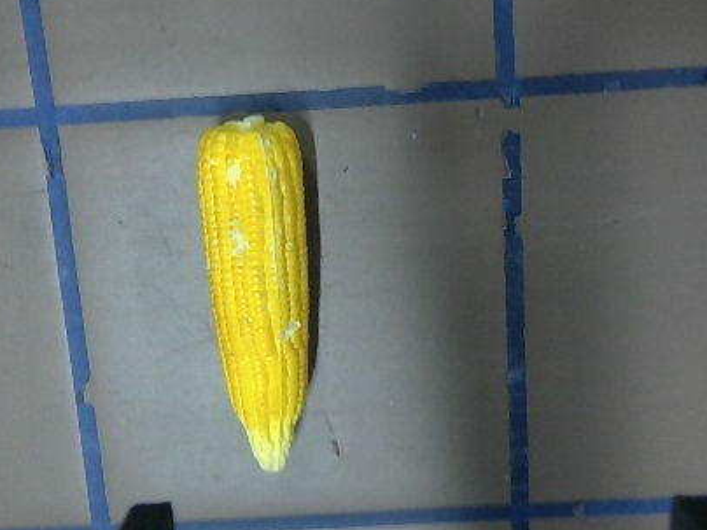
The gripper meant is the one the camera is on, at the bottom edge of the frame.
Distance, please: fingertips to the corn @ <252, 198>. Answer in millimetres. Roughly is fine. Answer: About 235 mm
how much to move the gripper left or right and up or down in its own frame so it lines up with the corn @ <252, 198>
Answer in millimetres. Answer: 61 mm to the left; 47 mm up
